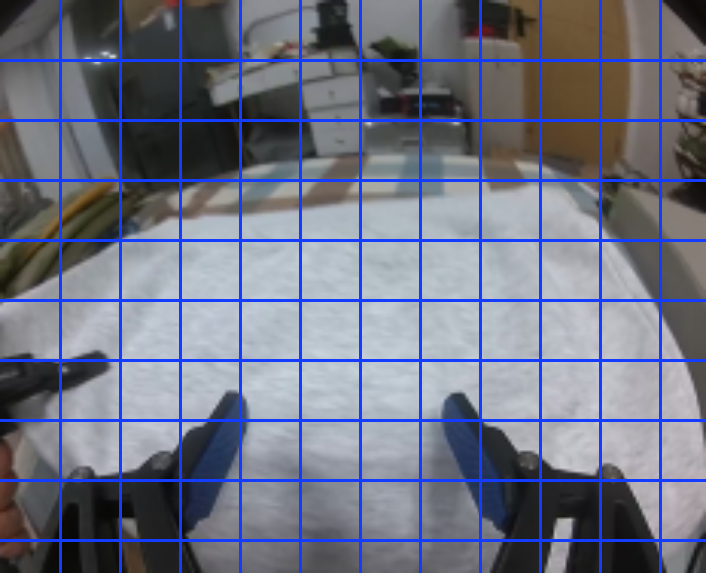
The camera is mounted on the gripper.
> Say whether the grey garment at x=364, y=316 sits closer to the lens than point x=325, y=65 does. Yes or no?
Yes
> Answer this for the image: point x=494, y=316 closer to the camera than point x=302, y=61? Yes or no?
Yes
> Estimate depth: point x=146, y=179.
201.7 cm
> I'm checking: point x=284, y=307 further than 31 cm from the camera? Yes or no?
No
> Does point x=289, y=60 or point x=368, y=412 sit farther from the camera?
Point x=289, y=60
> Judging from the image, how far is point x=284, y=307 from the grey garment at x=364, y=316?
5.2 cm
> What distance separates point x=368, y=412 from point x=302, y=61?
168.4 cm
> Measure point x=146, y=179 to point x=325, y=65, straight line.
170.9 cm
